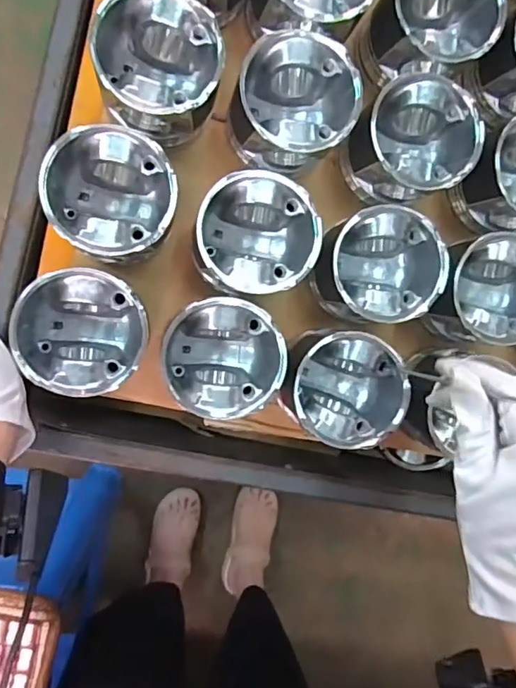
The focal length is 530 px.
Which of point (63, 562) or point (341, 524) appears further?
point (341, 524)

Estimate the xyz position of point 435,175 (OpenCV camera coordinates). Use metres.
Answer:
(0.146, -0.138, 0.431)

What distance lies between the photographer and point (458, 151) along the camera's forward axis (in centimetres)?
44.7

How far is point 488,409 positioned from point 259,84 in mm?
303

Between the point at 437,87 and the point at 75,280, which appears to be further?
the point at 437,87

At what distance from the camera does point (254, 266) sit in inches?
16.09

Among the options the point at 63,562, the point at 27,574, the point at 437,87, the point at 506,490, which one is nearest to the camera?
the point at 506,490

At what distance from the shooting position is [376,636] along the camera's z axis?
117.7 cm

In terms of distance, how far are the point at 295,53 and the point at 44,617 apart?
0.676 metres

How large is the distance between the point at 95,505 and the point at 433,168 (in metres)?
0.785

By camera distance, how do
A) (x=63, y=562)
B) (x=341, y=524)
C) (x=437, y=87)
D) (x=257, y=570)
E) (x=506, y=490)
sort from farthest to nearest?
(x=341, y=524) > (x=257, y=570) > (x=63, y=562) > (x=437, y=87) > (x=506, y=490)

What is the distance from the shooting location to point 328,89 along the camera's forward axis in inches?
16.96

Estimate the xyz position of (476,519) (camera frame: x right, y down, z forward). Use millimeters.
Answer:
(124, 100, 304)

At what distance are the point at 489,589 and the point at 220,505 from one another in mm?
893

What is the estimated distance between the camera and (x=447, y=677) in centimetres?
32.6

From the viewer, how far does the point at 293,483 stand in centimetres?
48.6

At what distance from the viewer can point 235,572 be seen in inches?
43.23

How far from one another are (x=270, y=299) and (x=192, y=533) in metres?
0.782

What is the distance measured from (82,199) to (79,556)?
0.675 meters

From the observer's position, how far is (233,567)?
1101 mm

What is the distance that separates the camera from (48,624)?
2.140ft

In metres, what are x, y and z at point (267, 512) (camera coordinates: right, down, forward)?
(0.020, 0.359, 1.128)

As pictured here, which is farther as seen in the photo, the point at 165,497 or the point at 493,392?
the point at 165,497
